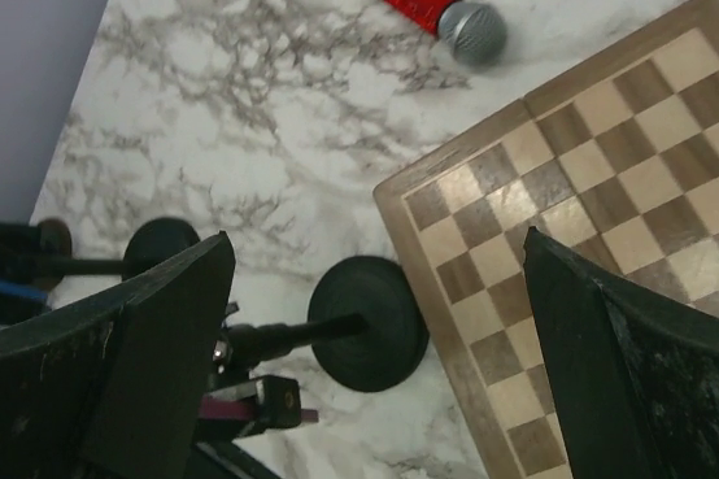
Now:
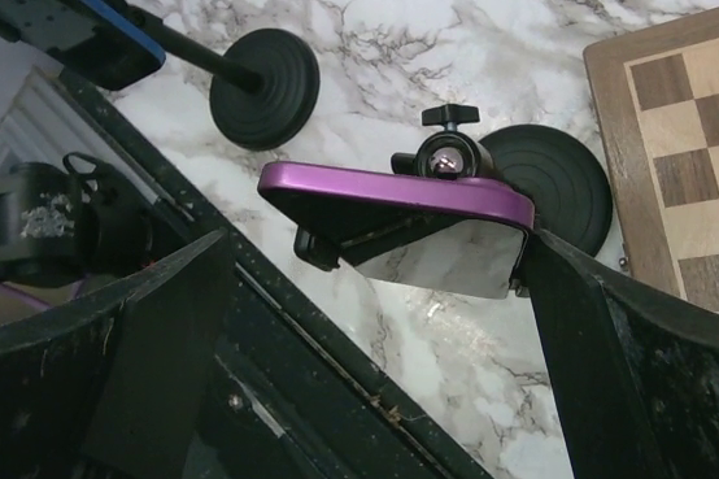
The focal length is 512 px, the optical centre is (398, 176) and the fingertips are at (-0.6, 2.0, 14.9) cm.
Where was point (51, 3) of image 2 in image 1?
out of view
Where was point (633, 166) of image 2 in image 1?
[423, 277]
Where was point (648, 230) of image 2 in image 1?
[445, 326]
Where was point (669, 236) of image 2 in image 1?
[459, 328]
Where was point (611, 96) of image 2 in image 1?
[397, 225]
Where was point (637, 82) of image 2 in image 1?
[413, 209]
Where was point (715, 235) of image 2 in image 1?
[489, 318]
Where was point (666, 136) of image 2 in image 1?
[440, 248]
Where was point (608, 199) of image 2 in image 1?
[414, 305]
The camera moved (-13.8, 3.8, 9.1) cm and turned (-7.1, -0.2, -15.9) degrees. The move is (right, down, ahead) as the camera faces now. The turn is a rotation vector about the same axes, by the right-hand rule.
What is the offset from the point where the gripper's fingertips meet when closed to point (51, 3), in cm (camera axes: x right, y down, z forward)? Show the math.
In image 1: out of view, so can't triangulate
Estimated depth ≈ 26.0 cm
Right of the camera ≈ -17.9 cm
Down from the camera ≈ -9.0 cm
From the fingertips = (right, down, depth) − fingertips = (-17.9, -9.0, 26.0) − (-0.6, 2.0, 14.9) = (-17.3, -11.0, 11.1) cm
Would closing now pinch that exact spot? no
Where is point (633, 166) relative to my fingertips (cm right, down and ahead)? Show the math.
In image 1: (423, 277)
Lens distortion: small
With the camera's turn undone = (423, 277) rotated by (7.1, 0.2, 15.9) degrees = (405, 216)
Parallax in x = 405 − 633 = -228 px
Pixels from centre = 405 − 398 = 7 px
Depth = (focal length × move right − pixels from centre × move ahead) ÷ parallax = (512 × (-13.8) − 7 × 9.1) ÷ (-228) = (-7065.6 − 63.7) ÷ (-228) = -7129.3 ÷ (-228) = 31.3 cm
Right of the camera ≈ 14.6 cm
Down from the camera ≈ -0.6 cm
From the fingertips = (right, down, depth) − fingertips = (14.6, -0.6, 31.3) − (-0.6, 2.0, 14.9) = (15.2, -2.6, 16.4) cm
Would closing now pinch that exact spot? no
